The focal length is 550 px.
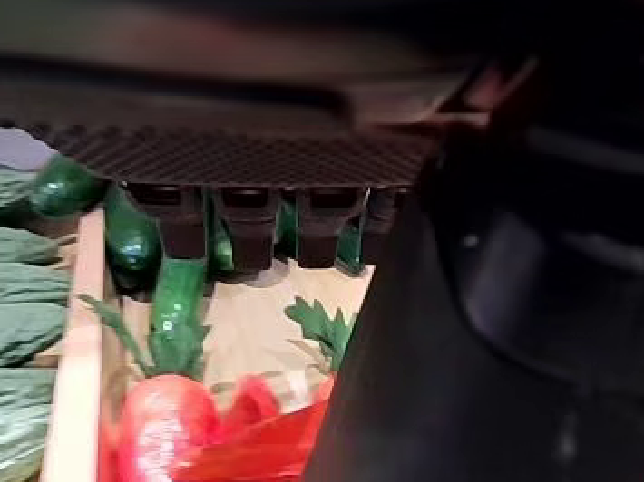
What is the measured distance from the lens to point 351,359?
6.4 centimetres

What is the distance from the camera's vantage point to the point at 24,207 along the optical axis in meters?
0.429

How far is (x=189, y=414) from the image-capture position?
18.8cm

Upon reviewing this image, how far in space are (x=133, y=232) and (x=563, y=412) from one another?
1.046 ft

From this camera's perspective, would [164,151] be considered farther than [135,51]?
Yes

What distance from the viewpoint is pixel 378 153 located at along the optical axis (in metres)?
0.068

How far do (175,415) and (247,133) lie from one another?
148mm

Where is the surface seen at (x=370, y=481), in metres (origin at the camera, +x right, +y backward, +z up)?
(0.005, -0.058, -0.026)

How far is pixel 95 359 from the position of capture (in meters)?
0.195

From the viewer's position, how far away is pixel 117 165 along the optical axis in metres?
0.078

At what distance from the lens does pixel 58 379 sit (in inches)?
7.20

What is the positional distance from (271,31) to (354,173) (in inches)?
1.12

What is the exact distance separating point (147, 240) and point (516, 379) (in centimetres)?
31.3

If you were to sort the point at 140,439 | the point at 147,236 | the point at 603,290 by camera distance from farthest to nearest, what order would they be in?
1. the point at 147,236
2. the point at 140,439
3. the point at 603,290

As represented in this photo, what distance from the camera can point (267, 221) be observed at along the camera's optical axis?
0.139m

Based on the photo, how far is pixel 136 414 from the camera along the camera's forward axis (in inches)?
7.35

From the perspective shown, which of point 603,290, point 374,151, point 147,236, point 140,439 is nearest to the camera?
point 603,290

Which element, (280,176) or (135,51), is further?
(280,176)

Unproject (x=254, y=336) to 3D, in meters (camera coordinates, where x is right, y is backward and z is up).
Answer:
(-0.038, -0.306, -0.054)

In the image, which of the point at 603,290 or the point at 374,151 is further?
the point at 374,151

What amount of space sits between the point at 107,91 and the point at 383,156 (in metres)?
0.032

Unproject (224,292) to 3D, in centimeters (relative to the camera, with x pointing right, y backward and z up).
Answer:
(-6.3, -34.6, -3.3)

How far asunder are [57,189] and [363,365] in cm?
36.1
